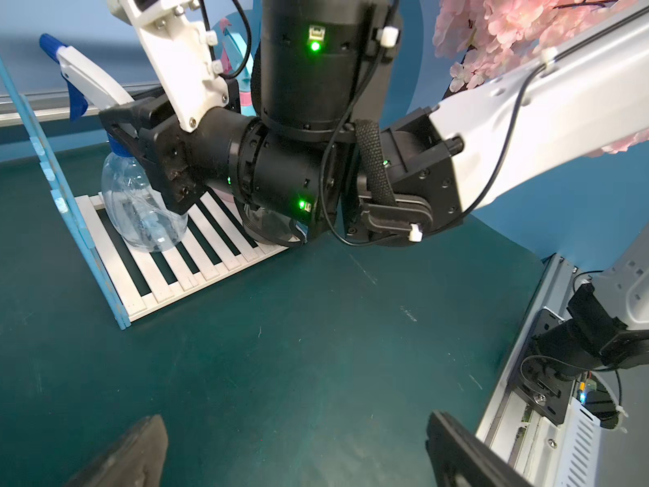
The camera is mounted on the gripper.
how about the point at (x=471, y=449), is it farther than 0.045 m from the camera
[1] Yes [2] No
1
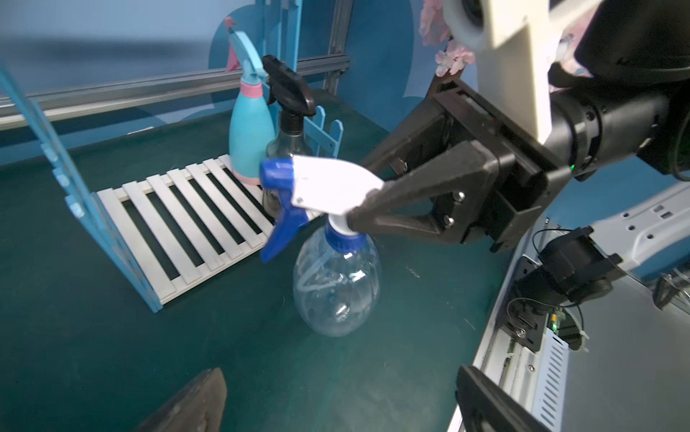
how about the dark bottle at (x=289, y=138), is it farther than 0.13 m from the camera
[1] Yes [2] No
1
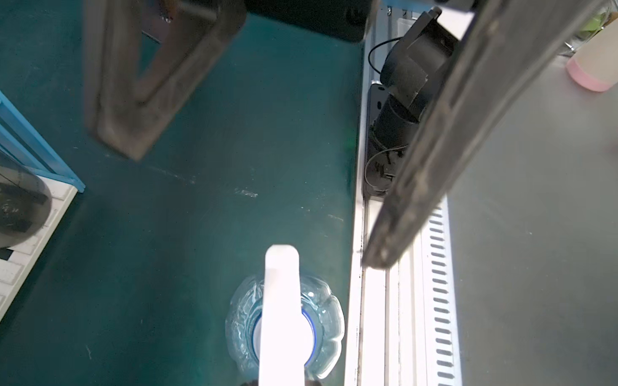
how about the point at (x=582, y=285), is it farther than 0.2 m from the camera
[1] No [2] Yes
2
